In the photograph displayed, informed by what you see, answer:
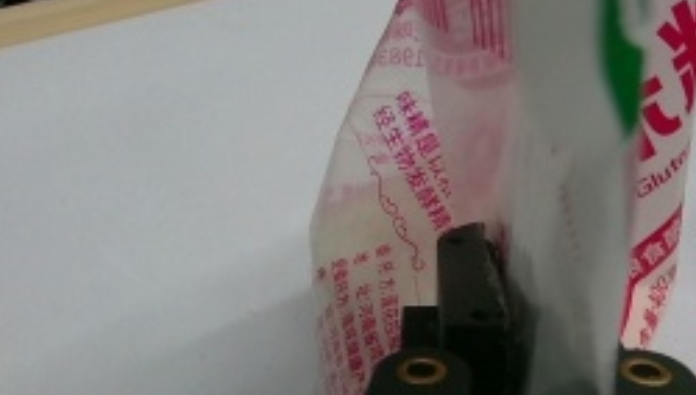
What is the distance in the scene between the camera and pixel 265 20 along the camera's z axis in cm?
37.3

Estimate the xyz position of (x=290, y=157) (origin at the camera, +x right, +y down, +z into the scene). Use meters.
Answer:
(-0.024, -0.017, 0.274)

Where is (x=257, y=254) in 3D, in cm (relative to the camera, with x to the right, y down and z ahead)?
(-3.2, 2.1, 22.8)

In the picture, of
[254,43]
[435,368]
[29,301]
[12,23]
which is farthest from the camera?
[12,23]

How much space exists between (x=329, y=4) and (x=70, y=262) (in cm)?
23.7

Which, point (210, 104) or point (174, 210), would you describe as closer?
point (174, 210)

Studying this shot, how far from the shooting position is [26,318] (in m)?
0.207

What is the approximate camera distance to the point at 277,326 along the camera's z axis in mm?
200

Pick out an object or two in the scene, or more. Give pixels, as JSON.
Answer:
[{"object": "printed bag", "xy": [508, 182]}]

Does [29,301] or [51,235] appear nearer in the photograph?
[29,301]

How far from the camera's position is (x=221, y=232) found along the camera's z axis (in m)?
0.238

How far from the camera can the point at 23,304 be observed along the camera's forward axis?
8.33 inches

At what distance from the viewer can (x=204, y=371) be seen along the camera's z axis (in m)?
0.187

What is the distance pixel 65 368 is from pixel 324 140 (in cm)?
14.1

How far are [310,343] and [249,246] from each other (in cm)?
5.2

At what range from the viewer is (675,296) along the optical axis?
20.5 cm

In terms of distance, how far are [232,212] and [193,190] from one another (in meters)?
0.022

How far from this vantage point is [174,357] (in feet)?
0.625
